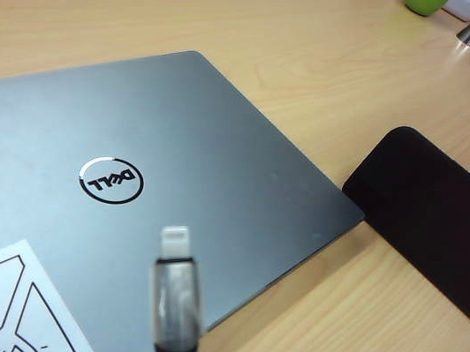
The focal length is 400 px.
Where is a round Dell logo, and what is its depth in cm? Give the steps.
Location: (113, 181)
Opposite edges: (79, 180), (142, 180)
Size in the image = 142 - 79 = 63 px
Physical size ≈ 3.9 cm
Distance from the camera = focal length × physical size / size in the image = 400 × 3.9 / 63 = 24.8 cm
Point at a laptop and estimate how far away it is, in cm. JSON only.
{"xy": [68, 162], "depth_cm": 25.9}
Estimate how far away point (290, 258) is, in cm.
26.9
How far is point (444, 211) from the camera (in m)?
0.291
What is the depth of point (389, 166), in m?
0.308
